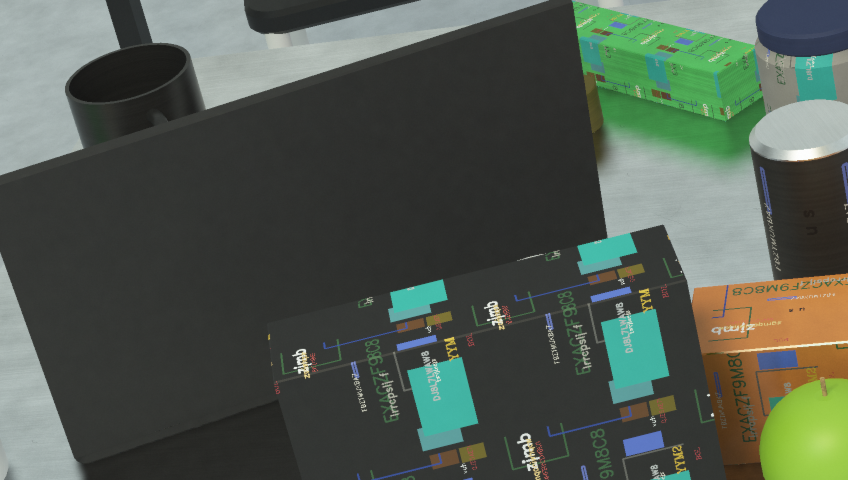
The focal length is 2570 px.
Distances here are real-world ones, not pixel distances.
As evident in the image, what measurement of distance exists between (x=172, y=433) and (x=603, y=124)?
0.405 m

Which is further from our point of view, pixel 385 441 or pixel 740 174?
pixel 740 174

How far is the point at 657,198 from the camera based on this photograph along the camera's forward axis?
165.5cm

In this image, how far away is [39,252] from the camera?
55.96 inches

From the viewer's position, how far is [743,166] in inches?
65.60

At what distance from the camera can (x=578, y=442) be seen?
1.292 meters

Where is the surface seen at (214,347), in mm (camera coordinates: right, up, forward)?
(-122, -63, 1502)

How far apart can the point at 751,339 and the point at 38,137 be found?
2.628 metres

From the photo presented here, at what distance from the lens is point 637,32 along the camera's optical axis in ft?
5.864

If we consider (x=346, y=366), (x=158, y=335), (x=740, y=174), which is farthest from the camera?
(x=740, y=174)

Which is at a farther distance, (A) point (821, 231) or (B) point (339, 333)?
(A) point (821, 231)

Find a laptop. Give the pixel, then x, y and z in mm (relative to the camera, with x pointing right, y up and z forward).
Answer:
(292, 218), at (-75, 12, 1461)

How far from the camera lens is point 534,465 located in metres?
1.296

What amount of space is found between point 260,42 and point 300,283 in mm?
2521

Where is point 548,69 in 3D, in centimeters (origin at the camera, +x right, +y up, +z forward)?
(7.0, 9.6, 145.1)

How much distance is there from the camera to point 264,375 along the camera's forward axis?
1.527 metres

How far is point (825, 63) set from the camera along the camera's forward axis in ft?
4.956

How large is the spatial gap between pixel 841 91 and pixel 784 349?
23.7cm
